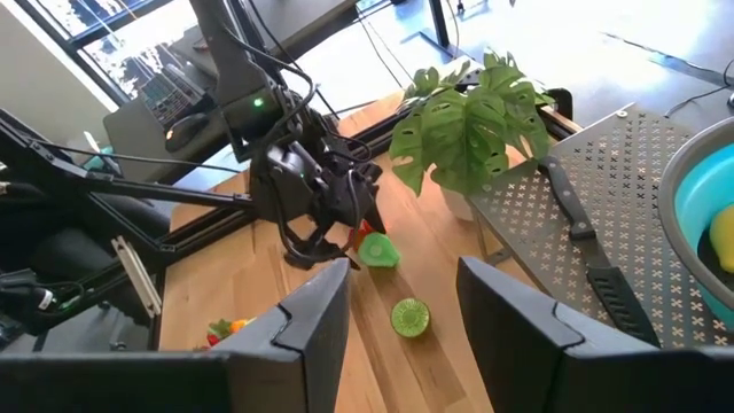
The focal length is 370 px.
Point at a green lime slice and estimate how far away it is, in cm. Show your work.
Pixel: (411, 314)
Edge pixels: (410, 298), (410, 337)
Size in the image = 337 - 298 = 39 px
Physical size ≈ 4.7 cm
Depth = focal length × physical size / size in the image = 370 × 4.7 / 39 = 44.6 cm
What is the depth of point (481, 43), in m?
2.558
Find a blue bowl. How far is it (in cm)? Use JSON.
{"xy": [696, 184], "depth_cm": 26.1}
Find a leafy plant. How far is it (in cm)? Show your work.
Pixel: (457, 130)
Edge pixels: (392, 145), (534, 109)
Size in the image = √((534 - 392)² + (145 - 109)²) = 146 px
Physical size ≈ 15.9 cm
Depth = focal length × physical size / size in the image = 370 × 15.9 / 146 = 40.3 cm
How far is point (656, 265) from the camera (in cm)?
28.9
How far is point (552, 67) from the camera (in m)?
2.111
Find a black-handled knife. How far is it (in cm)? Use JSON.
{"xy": [604, 275], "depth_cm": 29.3}
